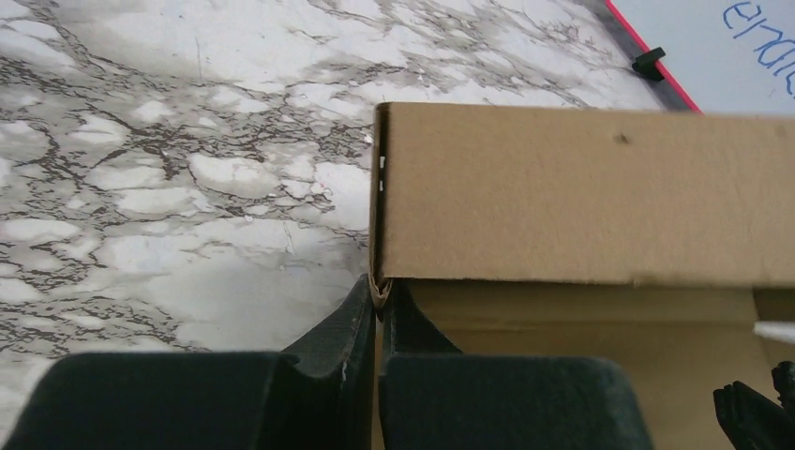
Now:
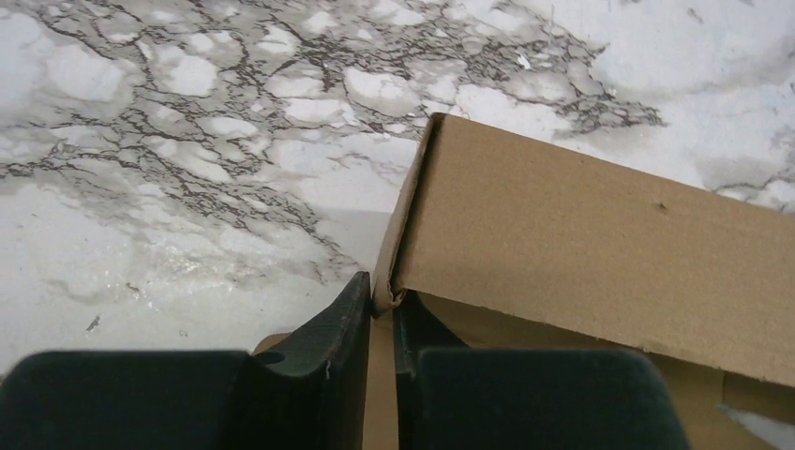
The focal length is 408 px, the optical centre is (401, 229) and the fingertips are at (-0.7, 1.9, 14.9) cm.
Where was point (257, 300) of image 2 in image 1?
out of view
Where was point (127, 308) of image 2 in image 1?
out of view
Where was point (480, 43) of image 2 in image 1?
[327, 126]
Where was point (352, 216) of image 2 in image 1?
[223, 311]
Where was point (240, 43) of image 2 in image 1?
[45, 134]
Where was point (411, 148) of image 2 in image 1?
[278, 230]
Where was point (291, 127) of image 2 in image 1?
[127, 222]
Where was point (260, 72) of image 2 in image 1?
[77, 164]
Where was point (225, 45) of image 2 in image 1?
[22, 136]
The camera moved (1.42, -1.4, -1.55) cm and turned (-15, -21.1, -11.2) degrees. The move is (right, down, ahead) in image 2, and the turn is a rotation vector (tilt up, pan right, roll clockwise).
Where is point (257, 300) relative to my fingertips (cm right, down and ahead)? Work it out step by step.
Same point in image 1: out of view, so can't triangulate
Depth by eye ~ 17.6 cm
Right of the camera = (x - centre x) * depth / focal length = (257 - 401) * 17.6 / 408 = -6.2 cm
Down from the camera = (y - centre y) * depth / focal length = (300 - 229) * 17.6 / 408 = 3.1 cm
Offset = (right, down, depth) - fingertips = (-6.2, 3.1, 17.6) - (-0.7, 1.9, 14.9) = (-5.5, 1.2, 2.7) cm
Would the fingertips close on that exact spot? no
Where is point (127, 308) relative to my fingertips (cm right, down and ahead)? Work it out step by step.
Same point in image 1: out of view, so can't triangulate
Depth by eye ~ 16.7 cm
Right of the camera ~ -11.4 cm
Down from the camera ~ 3.3 cm
Offset = (right, down, depth) - fingertips = (-11.4, 3.3, 16.7) - (-0.7, 1.9, 14.9) = (-10.7, 1.4, 1.8) cm
Would the fingertips close on that exact spot? no
